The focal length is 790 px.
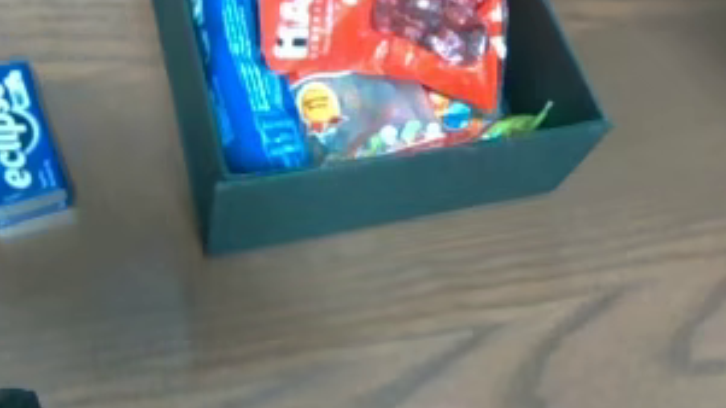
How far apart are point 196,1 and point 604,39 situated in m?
0.278

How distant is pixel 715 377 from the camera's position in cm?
42.9

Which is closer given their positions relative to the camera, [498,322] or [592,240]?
[498,322]

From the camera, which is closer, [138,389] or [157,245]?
[138,389]

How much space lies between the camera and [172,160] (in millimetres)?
420

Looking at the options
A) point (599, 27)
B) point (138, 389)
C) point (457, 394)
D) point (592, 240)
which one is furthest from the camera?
point (599, 27)

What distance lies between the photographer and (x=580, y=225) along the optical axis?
45.5cm

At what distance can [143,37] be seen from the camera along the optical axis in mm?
451

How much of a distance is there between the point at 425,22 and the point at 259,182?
6.29 inches

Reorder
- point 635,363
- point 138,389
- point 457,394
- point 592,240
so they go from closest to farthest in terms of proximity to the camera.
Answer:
point 138,389
point 457,394
point 635,363
point 592,240

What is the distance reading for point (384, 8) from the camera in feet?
1.420

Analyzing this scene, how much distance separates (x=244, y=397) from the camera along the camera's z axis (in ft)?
1.226

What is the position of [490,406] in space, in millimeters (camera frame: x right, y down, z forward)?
(65, 101, 396)

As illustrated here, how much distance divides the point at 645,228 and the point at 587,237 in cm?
4.1

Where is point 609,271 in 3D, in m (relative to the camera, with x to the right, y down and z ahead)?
(0.142, 0.038, 0.446)

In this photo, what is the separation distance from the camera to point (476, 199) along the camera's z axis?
431mm

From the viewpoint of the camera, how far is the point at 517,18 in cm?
45.4

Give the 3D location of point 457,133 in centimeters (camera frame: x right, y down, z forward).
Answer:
(5.3, -3.9, 43.3)

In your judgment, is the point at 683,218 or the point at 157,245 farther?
the point at 683,218

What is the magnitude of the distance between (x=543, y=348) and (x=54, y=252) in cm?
25.2

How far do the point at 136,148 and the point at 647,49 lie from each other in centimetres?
34.8

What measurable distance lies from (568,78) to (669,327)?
152 millimetres

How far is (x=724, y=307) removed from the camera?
45.2 cm
